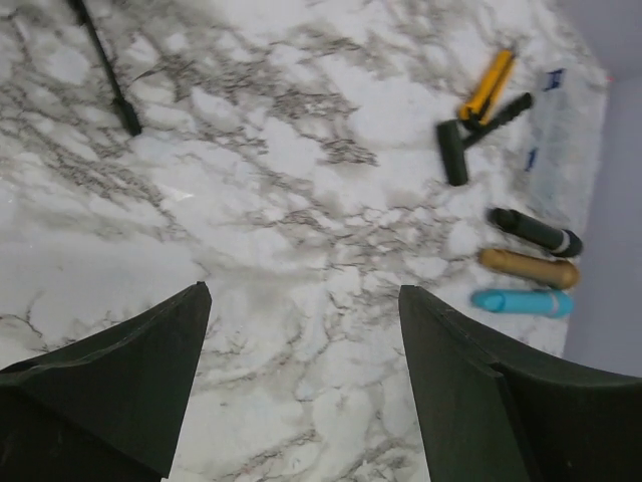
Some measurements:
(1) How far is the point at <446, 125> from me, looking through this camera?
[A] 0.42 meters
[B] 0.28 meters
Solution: A
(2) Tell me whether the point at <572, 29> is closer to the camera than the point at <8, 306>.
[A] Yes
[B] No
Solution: B
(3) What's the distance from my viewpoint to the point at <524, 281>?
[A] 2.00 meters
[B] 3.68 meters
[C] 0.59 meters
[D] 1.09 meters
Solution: C
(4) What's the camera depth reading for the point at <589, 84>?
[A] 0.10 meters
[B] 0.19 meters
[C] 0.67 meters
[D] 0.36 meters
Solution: C
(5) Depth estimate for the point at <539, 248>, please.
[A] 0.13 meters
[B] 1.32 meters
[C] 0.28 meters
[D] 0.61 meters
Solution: D
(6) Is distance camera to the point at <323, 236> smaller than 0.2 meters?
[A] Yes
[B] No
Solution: B
